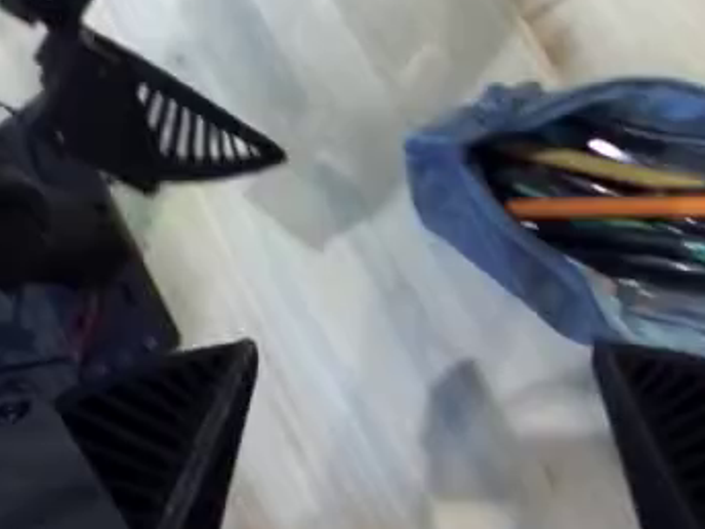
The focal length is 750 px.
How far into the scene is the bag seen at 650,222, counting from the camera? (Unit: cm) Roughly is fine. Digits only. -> 37
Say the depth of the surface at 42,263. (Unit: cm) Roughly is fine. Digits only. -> 47
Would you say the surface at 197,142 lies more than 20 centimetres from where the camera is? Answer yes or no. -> Yes.
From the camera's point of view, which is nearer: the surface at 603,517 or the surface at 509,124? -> surface at 509,124
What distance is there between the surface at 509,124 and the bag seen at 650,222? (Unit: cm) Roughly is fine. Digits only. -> 9
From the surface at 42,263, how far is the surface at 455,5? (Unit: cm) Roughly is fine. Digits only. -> 29
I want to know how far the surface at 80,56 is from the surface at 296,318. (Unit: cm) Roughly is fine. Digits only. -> 23
